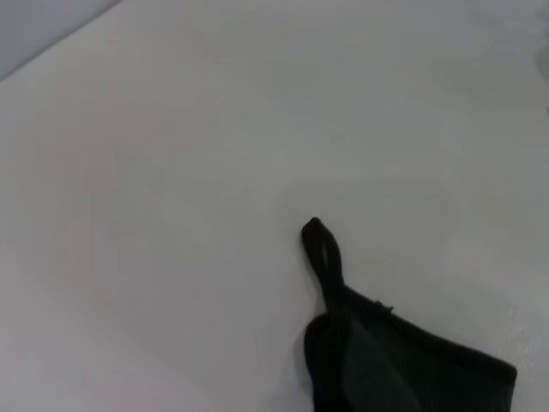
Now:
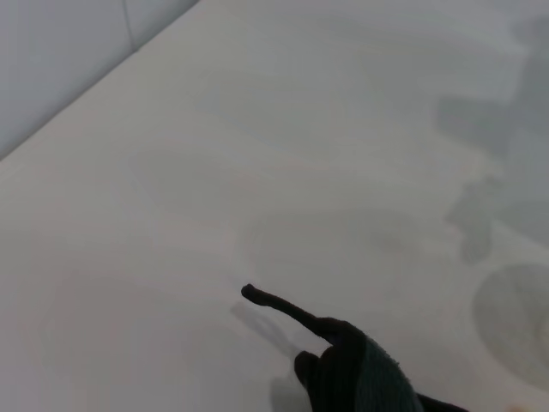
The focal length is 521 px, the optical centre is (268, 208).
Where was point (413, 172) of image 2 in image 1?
out of view
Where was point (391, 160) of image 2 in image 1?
out of view
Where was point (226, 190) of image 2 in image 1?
out of view
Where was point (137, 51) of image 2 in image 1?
out of view
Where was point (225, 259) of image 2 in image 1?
[361, 21]
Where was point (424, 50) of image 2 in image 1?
out of view
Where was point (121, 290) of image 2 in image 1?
[293, 29]
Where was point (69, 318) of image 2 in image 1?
[262, 38]
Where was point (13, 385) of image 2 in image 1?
[233, 64]
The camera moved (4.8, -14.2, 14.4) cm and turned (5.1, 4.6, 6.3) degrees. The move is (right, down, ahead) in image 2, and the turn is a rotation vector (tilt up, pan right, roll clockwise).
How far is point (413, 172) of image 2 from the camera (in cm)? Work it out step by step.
Match in image 1: out of view, so can't triangulate
Depth ≈ 33.2 cm
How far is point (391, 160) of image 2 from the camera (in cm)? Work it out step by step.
Match in image 1: out of view, so can't triangulate
Depth ≈ 33.8 cm
